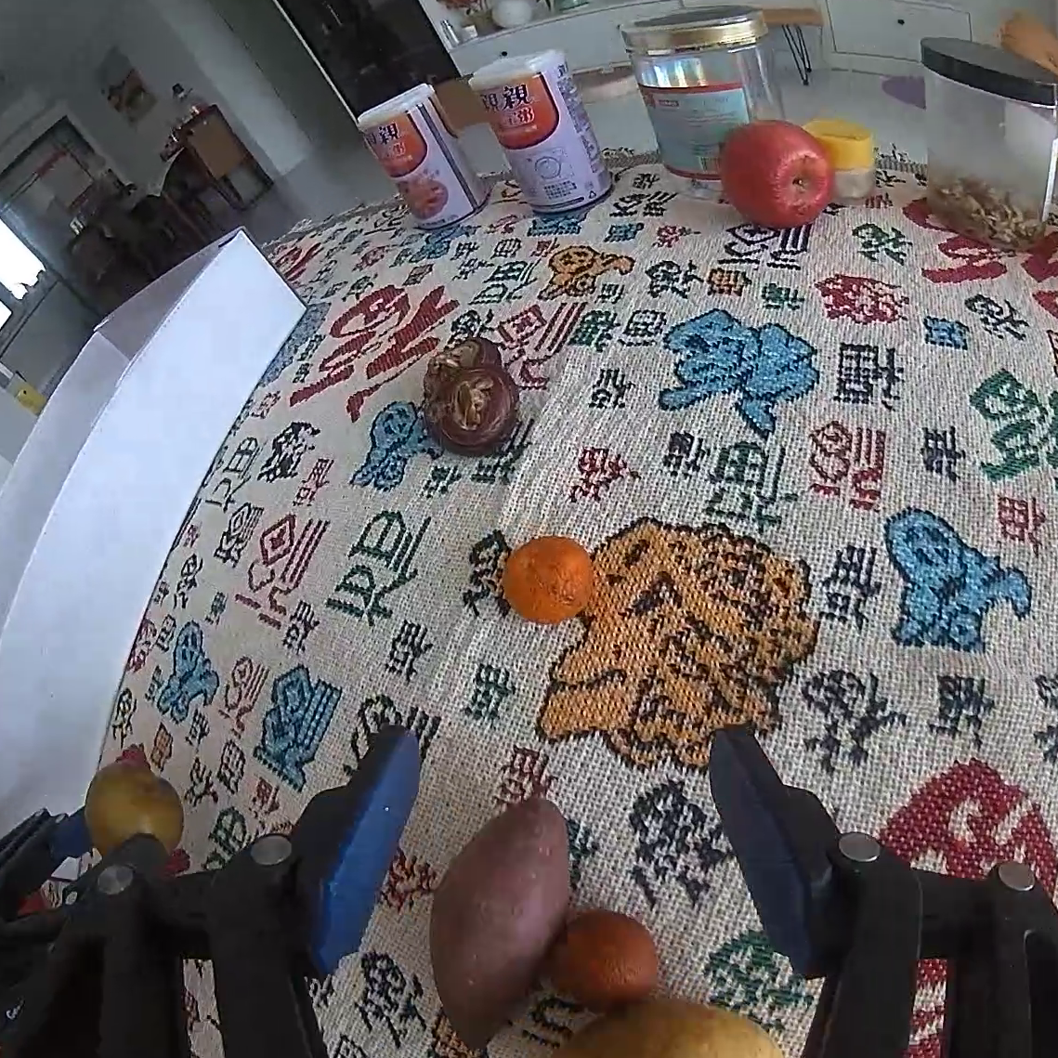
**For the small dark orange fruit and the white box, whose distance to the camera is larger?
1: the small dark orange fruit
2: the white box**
2: the white box

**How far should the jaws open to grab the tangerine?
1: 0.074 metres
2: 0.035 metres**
2: 0.035 metres

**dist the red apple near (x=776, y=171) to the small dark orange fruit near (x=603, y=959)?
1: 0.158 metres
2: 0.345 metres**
2: 0.345 metres

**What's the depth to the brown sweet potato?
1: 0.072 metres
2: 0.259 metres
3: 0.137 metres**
3: 0.137 metres

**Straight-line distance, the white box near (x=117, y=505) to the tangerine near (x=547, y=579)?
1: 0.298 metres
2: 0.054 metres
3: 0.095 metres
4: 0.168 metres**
1: 0.298 metres

